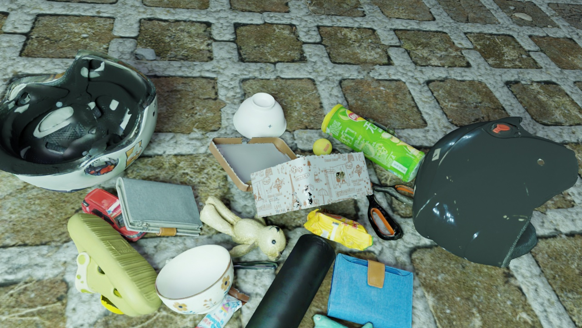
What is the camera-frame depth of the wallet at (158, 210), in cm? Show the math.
Opposite edges: (119, 203), (199, 213)
Real span across the line of sight ≈ 13.3 cm
Apparent span = √((199 − 119)² + (213 − 203)²) = 81 px
Focal length ≈ 420 px
Depth = focal length × real span / apparent span = 420 × 13.3 / 81 = 69.0 cm
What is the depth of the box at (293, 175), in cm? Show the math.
Opposite edges: (220, 165), (366, 165)
Real span across the line of sight ≈ 25.9 cm
Apparent span = 366 − 220 = 146 px
Depth = focal length × real span / apparent span = 420 × 25.9 / 146 = 74.5 cm
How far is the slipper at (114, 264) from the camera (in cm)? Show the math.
Opposite edges: (67, 222), (157, 310)
Real span across the line of sight ≈ 18.4 cm
Apparent span = √((157 − 67)² + (310 − 222)²) = 126 px
Depth = focal length × real span / apparent span = 420 × 18.4 / 126 = 61.3 cm
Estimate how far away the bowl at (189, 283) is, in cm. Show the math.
Opposite edges: (155, 279), (233, 279)
Real span across the line of sight ≈ 11.4 cm
Apparent span = 233 − 155 = 78 px
Depth = focal length × real span / apparent span = 420 × 11.4 / 78 = 61.4 cm
